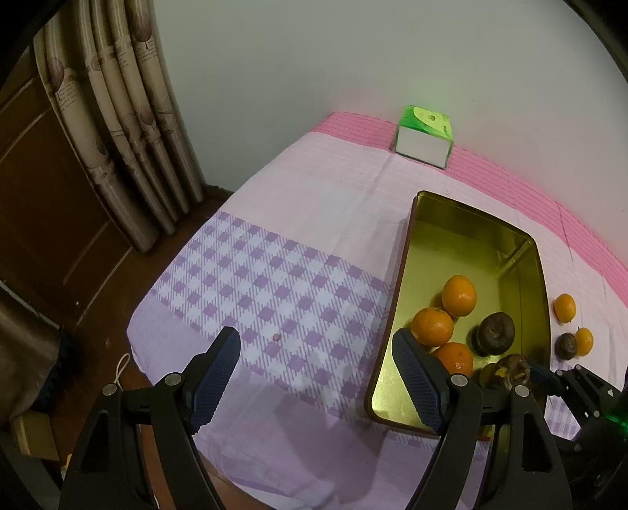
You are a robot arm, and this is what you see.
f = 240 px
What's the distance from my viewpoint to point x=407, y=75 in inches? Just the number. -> 13.2
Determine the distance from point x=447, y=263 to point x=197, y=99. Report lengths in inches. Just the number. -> 34.1
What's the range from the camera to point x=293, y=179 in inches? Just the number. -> 12.7
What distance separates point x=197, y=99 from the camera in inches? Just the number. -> 23.8
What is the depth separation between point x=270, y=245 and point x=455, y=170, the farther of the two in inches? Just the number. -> 3.6
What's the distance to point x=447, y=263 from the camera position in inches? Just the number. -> 9.6
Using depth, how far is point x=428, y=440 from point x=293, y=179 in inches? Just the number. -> 13.6
